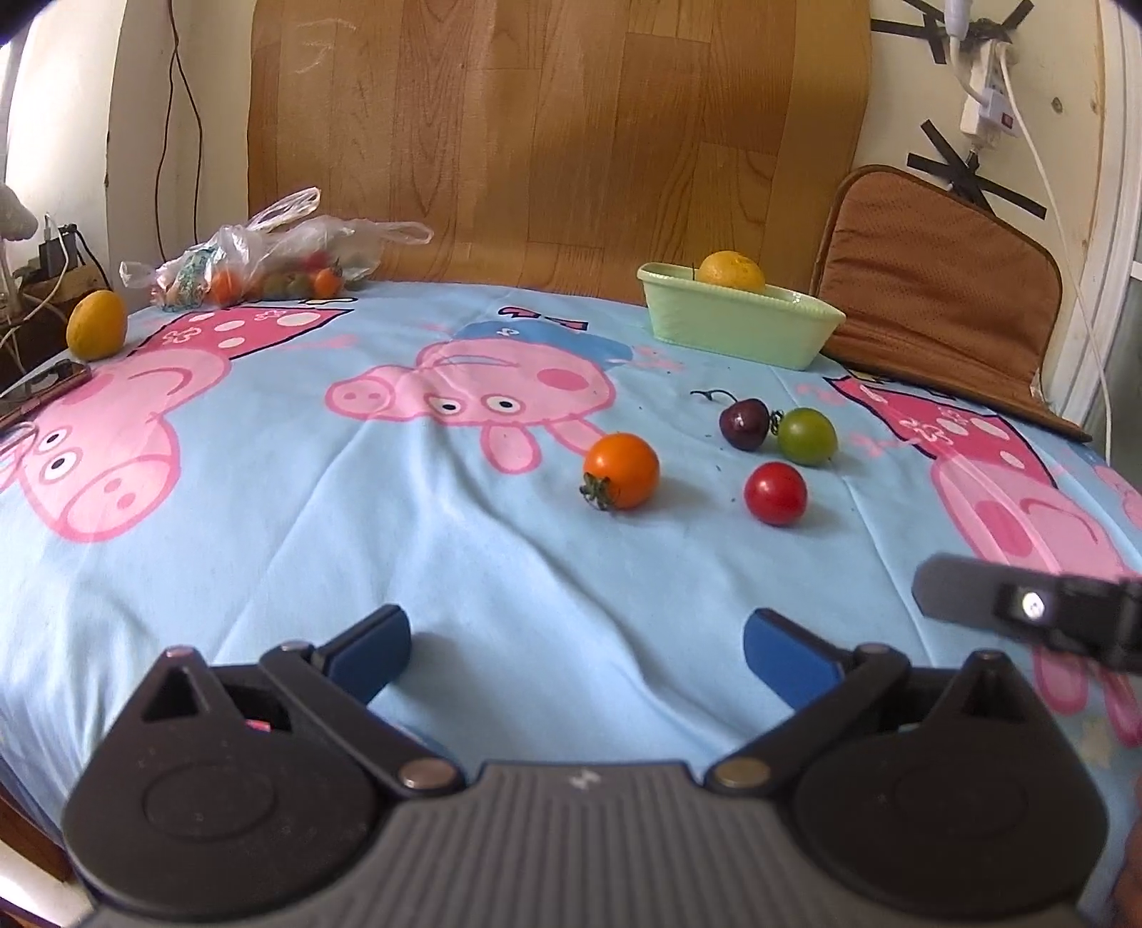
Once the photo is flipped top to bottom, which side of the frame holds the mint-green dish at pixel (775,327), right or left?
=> right
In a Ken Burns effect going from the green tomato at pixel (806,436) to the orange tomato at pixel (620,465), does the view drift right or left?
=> left
